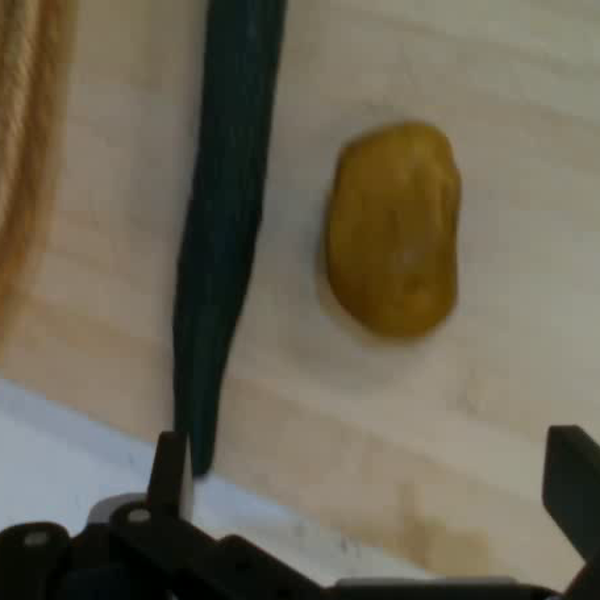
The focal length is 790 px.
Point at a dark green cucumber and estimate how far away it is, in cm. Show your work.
Position in the image: (245, 29)
Edges: (184, 230), (255, 239)
Size in pixels = √((255 - 184)² + (239 - 230)²) = 72 px
True size ≈ 3.5 cm
Depth = focal length × true size / size in pixels = 790 × 3.5 / 72 = 38.4 cm
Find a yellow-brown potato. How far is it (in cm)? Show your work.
Position in the image: (391, 246)
Edges: (389, 336), (396, 127)
Size in pixels = √((396 - 389)² + (336 - 127)²) = 209 px
True size ≈ 9.1 cm
Depth = focal length × true size / size in pixels = 790 × 9.1 / 209 = 34.4 cm
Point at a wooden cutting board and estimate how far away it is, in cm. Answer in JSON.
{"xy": [408, 446], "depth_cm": 35.8}
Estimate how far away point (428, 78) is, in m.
0.389
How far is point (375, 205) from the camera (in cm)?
34.1
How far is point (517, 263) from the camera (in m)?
0.363
